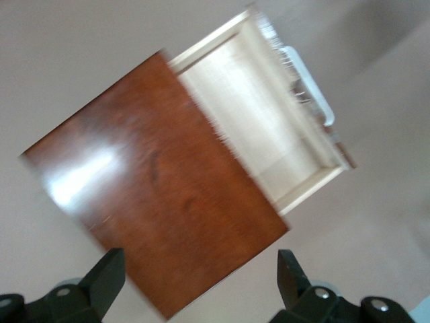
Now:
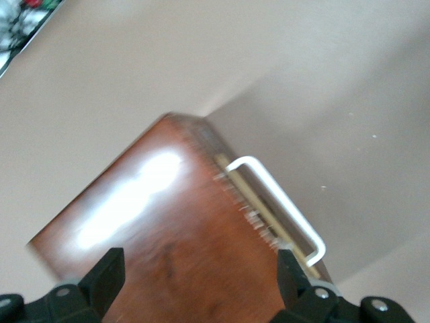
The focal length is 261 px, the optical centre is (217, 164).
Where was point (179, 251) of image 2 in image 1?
[164, 157]
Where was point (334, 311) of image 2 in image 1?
on the gripper
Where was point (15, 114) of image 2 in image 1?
out of view
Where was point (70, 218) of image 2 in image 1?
[68, 130]
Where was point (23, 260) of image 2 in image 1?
out of view
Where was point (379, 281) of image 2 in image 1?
[298, 214]
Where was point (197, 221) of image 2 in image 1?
[179, 133]
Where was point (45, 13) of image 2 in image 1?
out of view
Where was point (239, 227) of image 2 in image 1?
[210, 138]
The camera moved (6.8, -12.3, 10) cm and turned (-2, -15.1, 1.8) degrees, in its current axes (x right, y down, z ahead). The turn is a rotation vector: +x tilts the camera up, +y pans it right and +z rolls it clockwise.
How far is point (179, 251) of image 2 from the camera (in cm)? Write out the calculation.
In image 1: (164, 157)
Lens distortion: small
Without the rotation = (164, 157) rotated by (2, 15.1, -1.8) degrees = (233, 149)
Shift in y = 149 − 251 = -102 px
Pixels from centre = 149 − 164 = -15 px
Depth = (focal length × move down − pixels from centre × move ahead) ÷ shift = (261 × (-12.3) − (-15) × 10) ÷ (-102) = (-3210.3 − (-150)) ÷ (-102) = -3060.3 ÷ (-102) = 30.0 cm
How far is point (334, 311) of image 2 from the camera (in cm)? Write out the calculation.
In image 1: it moves with the camera, so can't triangulate
Depth by eye ≈ 9.6 cm
